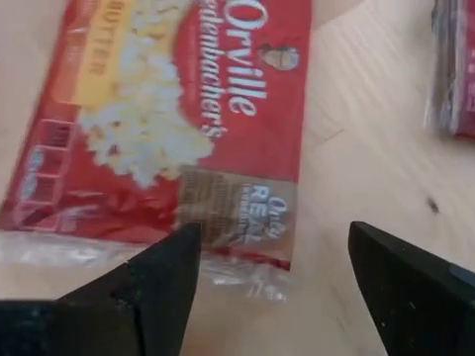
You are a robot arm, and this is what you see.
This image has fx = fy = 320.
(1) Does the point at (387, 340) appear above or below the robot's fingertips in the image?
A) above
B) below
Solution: B
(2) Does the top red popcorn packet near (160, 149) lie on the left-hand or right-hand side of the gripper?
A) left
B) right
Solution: A
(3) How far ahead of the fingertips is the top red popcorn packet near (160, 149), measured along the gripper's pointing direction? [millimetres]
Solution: 14 millimetres
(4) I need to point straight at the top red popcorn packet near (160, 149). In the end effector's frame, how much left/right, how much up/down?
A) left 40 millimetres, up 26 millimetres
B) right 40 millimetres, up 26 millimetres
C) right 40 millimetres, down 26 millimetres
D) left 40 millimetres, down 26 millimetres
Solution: A
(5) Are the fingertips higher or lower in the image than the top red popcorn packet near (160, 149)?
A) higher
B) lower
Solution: B
